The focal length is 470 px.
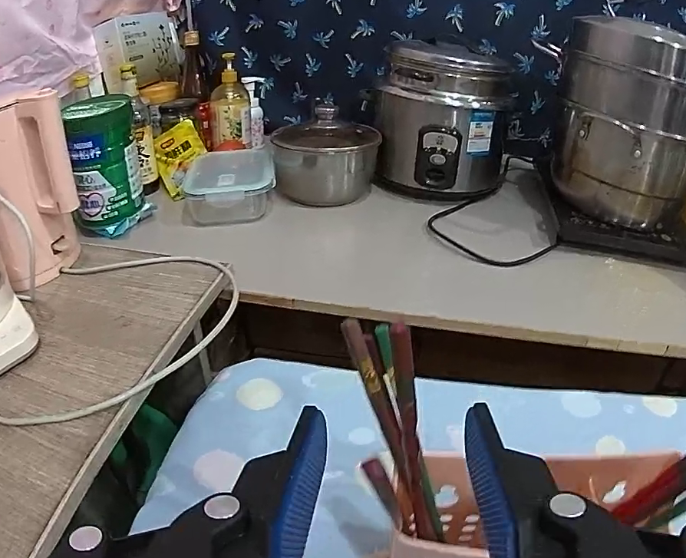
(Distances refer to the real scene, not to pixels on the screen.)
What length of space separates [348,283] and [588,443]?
34.2cm

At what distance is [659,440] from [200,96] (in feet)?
3.23

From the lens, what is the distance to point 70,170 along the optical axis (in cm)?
48.4

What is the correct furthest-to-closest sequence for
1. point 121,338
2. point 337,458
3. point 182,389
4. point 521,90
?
point 521,90, point 182,389, point 121,338, point 337,458

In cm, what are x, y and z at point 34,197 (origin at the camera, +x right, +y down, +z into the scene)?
(-38.3, -10.1, 48.7)

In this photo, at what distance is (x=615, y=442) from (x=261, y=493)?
1.480 feet

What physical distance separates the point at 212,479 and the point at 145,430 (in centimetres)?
31.1

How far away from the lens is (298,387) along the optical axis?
494 millimetres

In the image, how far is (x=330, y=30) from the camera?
3.109ft

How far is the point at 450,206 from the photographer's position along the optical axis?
79.8 cm

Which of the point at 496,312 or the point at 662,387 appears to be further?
the point at 662,387

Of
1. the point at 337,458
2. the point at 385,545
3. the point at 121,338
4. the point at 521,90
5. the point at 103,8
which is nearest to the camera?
the point at 385,545

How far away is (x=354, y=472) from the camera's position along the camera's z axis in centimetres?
39.9

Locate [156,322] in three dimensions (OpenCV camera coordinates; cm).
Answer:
(-20.1, 4.5, 48.0)

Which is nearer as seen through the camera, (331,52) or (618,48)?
(618,48)

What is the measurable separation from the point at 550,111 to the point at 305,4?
59.6 cm

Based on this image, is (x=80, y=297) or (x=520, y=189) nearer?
(x=80, y=297)

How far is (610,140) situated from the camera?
58.7 cm

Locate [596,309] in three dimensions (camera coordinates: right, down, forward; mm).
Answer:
(327, 39, 547)

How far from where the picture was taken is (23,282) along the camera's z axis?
0.50 m

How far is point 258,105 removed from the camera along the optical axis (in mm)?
1012

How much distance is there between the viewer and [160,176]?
852 millimetres

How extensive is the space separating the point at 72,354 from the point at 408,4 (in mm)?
885
